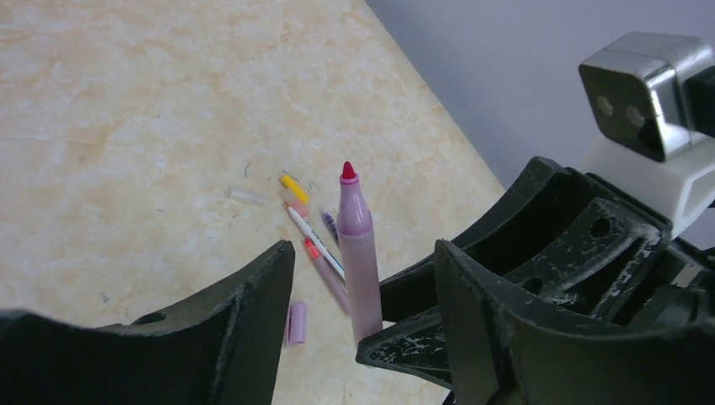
With the picture turned half a revolution, where would the gripper lie relative to the lilac pen cap at pixel column 298, row 308, left or right?
left
As seen from the camera, a string stretched from the lilac pen cap at pixel column 298, row 308 to the gripper would run in which direction, left or right?
right
Which direction, left or right, in the camera's frame, would you tell someone to slide the yellow cap at pixel column 289, row 181 so it sits level with the gripper side to side?
right
